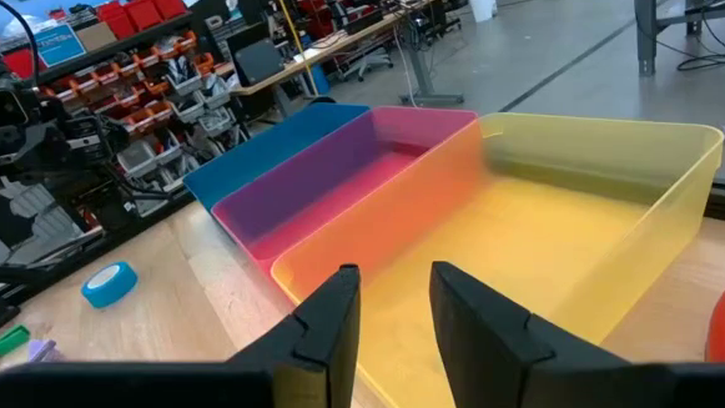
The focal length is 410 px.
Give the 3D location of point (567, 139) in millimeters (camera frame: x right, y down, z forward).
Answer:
(165, -52, 326)

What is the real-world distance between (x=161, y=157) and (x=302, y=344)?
228.4 cm

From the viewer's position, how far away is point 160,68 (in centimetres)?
204.1

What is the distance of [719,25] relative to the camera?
2445 millimetres

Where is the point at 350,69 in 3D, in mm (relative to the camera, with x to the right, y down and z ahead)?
(-152, -1600, 4771)

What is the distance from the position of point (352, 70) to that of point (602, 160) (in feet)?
15.522

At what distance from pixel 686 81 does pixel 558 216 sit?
7.952 feet

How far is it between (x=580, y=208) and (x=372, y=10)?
110.44 inches

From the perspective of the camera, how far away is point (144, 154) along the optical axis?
2.062 metres

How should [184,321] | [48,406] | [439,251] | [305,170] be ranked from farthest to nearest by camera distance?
[305,170] → [184,321] → [439,251] → [48,406]

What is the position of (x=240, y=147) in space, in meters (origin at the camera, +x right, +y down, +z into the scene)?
(-0.193, -0.088, 0.628)

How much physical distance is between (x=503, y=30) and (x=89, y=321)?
15.284 feet

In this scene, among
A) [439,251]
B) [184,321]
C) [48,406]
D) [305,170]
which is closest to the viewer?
[48,406]

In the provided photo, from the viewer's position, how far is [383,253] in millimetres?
349

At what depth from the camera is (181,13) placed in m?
2.038

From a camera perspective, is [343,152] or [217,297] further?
[343,152]

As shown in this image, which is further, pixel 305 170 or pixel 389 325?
pixel 305 170

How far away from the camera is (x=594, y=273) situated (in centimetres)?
20.3

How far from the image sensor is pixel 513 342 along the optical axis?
0.063 m

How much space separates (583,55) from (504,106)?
0.838 metres

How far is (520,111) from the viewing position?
250.7 cm

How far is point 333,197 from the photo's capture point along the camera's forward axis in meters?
0.498
